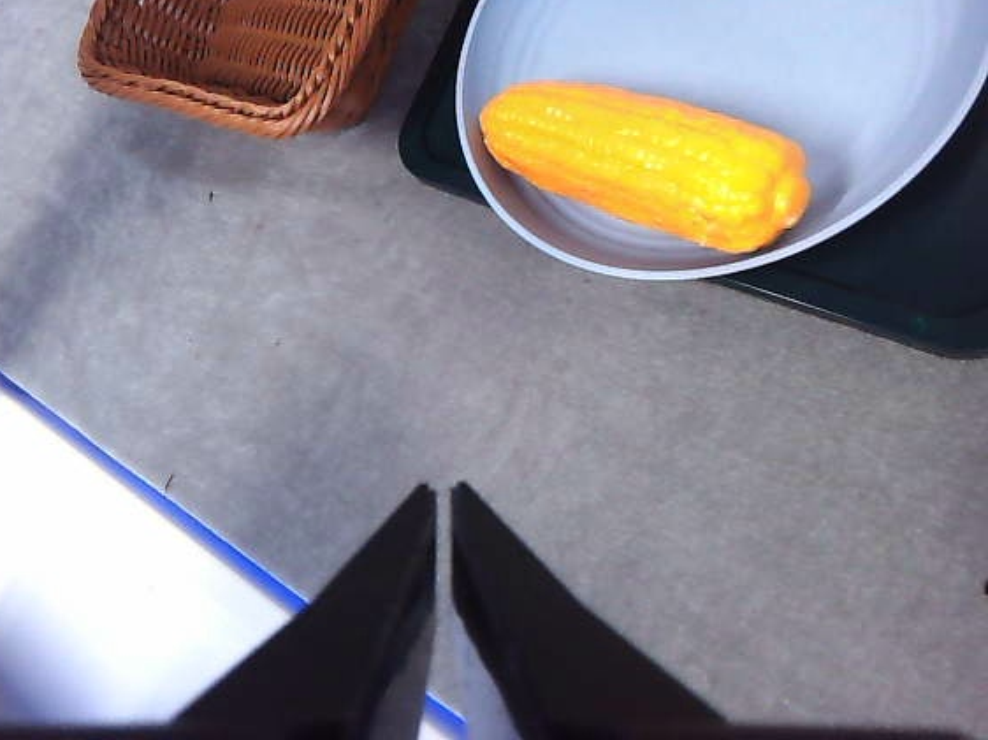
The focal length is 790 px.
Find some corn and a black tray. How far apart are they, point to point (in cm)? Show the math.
Corn: at (693, 173), depth ≈ 26.7 cm
Black tray: at (904, 275), depth ≈ 27.0 cm
Gap across the image ≈ 8.0 cm
Depth gap = 27.0 - 26.7 = 0.3 cm
Distance = sqrt(gap across the image^2 + depth gap^2) = sqrt(8.0^2 + 0.3^2) = 8.0 cm
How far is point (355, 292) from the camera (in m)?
0.39
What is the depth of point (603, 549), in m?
0.30
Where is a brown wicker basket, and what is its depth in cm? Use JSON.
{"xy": [232, 23], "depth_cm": 47.5}
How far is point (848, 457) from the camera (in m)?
0.27
